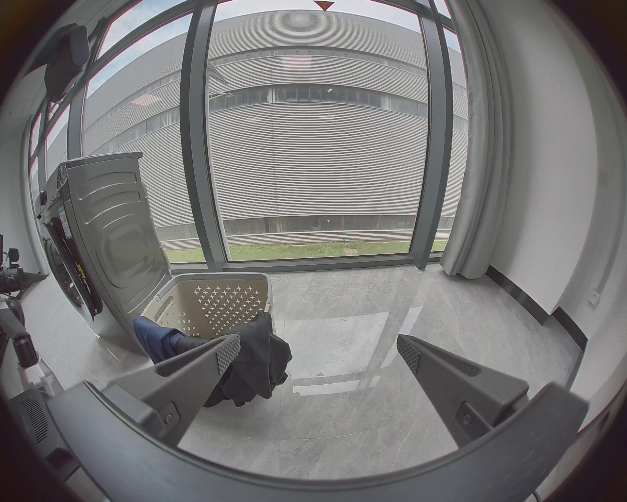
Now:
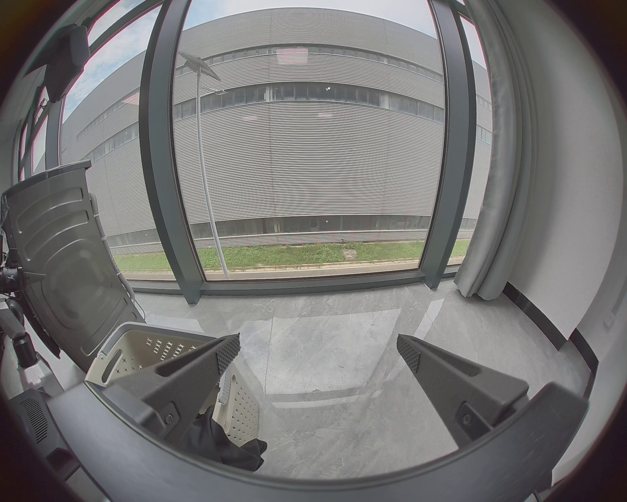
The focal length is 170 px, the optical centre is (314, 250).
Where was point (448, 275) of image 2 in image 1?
[433, 259]
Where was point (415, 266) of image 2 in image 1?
[406, 251]
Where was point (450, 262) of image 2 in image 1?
[436, 248]
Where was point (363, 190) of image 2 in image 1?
[359, 186]
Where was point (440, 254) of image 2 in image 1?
[425, 239]
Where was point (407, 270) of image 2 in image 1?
[398, 253]
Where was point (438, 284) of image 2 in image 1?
[425, 266]
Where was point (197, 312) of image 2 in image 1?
hidden
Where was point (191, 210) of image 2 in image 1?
[220, 200]
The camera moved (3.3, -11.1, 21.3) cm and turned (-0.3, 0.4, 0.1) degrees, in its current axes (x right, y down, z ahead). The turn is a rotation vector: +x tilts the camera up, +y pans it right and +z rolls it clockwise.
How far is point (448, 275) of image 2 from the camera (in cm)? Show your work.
Match in image 1: (433, 259)
Lens distortion: too large to triangulate
Depth by eye ≈ 102.9 cm
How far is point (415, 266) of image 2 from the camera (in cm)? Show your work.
Match in image 1: (406, 251)
Lens distortion: too large to triangulate
Depth by eye ≈ 106.5 cm
